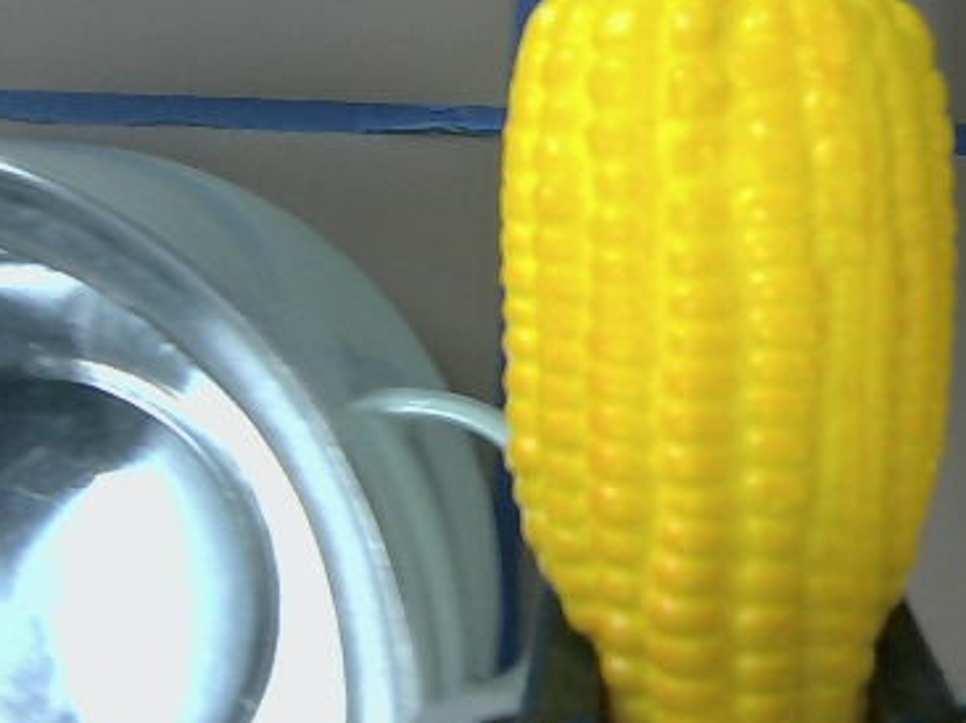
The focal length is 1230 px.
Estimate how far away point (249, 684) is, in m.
0.338
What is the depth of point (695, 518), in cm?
12.5
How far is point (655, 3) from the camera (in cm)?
12.9
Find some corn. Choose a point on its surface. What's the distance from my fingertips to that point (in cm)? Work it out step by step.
Where the fingertips would meet: pixel (717, 638), depth ≈ 16.0 cm
Corn: pixel (729, 199), depth ≈ 12.4 cm
Ahead = object depth - fingertip depth = 12.4 - 16.0 = -3.6 cm
Right of the fingertips ≈ -0.2 cm
Down from the fingertips ≈ -5.8 cm
Distance = √(ahead² + right² + down²) = √((-3.6)² + (-0.2)² + (-5.8)²) = 6.8 cm
